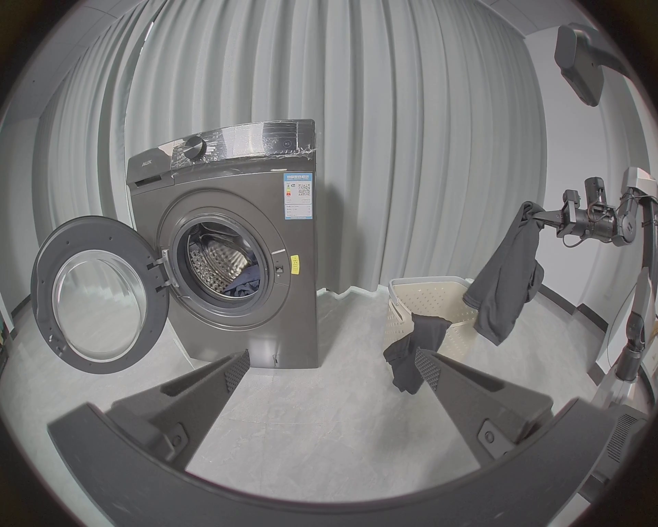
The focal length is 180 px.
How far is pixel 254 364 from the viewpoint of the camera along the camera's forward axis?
63.3 centimetres

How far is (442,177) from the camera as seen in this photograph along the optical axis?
0.920 metres

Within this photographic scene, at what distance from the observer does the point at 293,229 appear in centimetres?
43.1

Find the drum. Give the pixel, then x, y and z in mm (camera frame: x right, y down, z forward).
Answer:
(220,264), at (-512, 7, 763)

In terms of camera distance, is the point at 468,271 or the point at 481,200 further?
the point at 468,271

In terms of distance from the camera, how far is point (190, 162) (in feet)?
1.084

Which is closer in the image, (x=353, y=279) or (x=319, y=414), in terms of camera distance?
(x=319, y=414)

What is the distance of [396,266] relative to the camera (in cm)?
115.2

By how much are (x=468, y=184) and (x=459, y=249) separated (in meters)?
0.493

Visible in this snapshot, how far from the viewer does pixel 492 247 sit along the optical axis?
114.4 cm

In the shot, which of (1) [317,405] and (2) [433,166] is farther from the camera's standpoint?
(2) [433,166]

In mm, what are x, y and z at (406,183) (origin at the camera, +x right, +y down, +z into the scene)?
(460, -470, 940)

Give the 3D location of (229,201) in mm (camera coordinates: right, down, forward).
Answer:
(-249, -154, 398)

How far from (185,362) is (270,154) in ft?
2.994

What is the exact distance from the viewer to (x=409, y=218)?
1006mm

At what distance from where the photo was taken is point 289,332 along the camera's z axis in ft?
1.861

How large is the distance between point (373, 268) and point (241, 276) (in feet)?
2.599

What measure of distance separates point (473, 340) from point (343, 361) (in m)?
0.533
